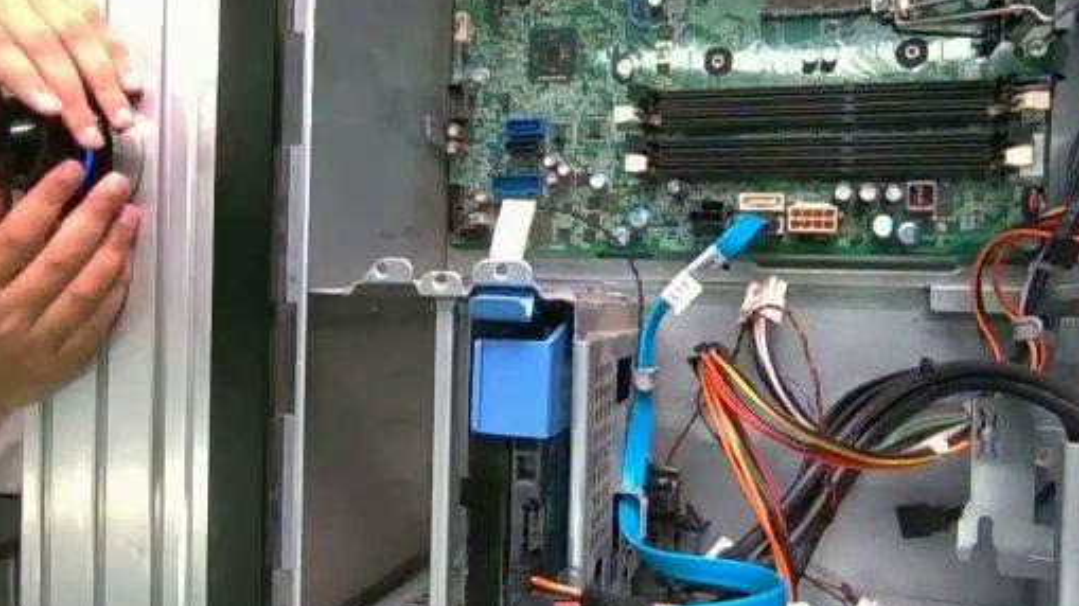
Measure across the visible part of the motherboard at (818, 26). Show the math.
Real size ≈ 24.8 cm
Edge pixels: (454, 26), (1060, 26)
Size in the image = 1060 − 454 = 606 px
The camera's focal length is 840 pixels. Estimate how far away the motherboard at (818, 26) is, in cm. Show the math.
Depth = focal length × real size ÷ size in the image = 840 × 24.8 ÷ 606 = 34.4 cm
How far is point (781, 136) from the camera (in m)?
0.341
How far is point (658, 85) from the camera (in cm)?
36.1
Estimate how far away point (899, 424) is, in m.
0.327
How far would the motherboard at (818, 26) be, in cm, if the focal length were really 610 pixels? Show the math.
Depth = focal length × real size ÷ size in the image = 610 × 24.8 ÷ 606 = 25.0 cm
